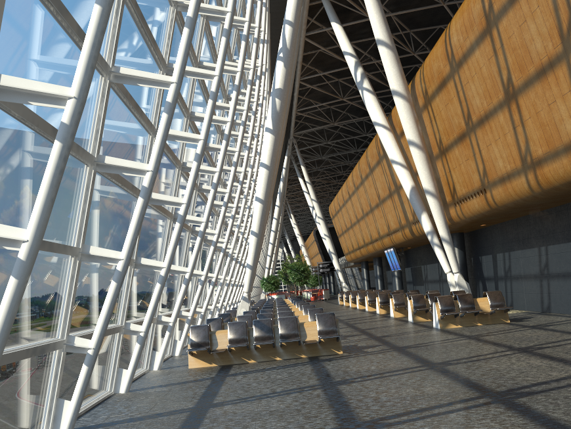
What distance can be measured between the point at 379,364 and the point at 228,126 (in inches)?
238

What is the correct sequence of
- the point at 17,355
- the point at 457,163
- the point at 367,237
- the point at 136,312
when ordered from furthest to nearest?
the point at 367,237 → the point at 457,163 → the point at 136,312 → the point at 17,355

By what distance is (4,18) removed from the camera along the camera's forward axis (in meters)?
4.82

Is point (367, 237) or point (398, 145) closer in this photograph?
point (398, 145)

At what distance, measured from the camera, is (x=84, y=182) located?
707cm

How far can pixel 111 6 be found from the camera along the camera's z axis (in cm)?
459

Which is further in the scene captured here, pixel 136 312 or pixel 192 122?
pixel 192 122

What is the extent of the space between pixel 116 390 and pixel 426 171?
13.4 meters

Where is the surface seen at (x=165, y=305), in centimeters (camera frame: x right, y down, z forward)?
(-282, 213, 1339)

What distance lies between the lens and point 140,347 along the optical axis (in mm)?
9480

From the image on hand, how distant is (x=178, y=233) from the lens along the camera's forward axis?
31.9ft

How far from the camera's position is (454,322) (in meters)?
15.3

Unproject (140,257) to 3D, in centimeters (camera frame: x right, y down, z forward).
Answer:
(-261, 77, 1040)

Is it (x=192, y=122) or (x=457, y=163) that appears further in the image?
(x=457, y=163)

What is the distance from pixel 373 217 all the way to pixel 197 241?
21055 mm

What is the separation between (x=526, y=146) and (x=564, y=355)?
5878 millimetres

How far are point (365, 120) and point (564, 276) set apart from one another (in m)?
44.4

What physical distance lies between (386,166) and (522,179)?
1209 cm

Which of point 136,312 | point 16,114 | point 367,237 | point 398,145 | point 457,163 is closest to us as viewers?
point 16,114

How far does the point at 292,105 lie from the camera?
4356cm

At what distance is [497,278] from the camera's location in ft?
68.6

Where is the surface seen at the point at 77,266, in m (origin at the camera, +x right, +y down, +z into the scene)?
(-2.52, 0.63, 6.97)

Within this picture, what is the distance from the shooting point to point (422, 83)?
18675 millimetres
